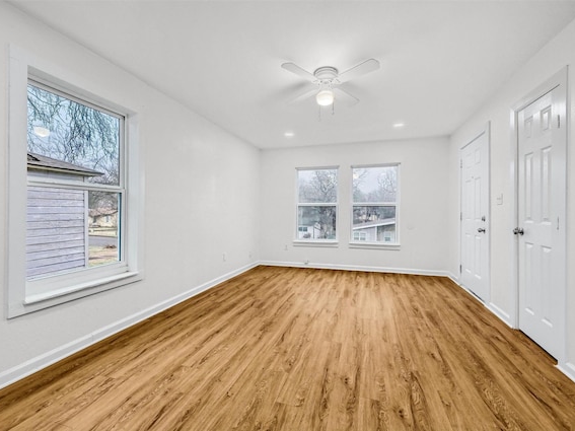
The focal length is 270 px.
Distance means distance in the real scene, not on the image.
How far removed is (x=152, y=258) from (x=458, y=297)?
400cm

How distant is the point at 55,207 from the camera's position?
2176 millimetres

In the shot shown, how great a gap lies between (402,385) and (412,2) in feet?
8.32

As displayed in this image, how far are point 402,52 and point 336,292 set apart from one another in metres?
3.02

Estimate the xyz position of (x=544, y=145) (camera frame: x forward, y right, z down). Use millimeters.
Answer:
(2382, 2170, -593)

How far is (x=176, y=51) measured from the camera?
7.72 ft

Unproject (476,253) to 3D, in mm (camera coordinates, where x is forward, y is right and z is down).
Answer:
(3848, 2596, 519)

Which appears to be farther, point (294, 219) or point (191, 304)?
point (294, 219)

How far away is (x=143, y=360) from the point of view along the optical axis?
81.9 inches

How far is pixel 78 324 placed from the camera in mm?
2219

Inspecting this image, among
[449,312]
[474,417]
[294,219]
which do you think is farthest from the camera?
[294,219]

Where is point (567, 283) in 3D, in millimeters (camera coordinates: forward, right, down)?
(2064, 2046, 498)

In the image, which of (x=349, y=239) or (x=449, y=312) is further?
(x=349, y=239)

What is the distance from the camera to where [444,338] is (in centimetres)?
255

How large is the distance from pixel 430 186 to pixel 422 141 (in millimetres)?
860

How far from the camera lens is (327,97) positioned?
8.85 feet

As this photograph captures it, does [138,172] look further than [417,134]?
No

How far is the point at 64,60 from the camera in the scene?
2116 millimetres

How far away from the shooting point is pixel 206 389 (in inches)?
68.7

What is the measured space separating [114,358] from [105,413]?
67 cm

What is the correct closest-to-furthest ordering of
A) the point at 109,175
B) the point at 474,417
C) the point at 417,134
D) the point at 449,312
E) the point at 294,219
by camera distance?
the point at 474,417 → the point at 109,175 → the point at 449,312 → the point at 417,134 → the point at 294,219

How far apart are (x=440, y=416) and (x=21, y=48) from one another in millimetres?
3566

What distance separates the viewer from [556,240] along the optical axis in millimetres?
2183
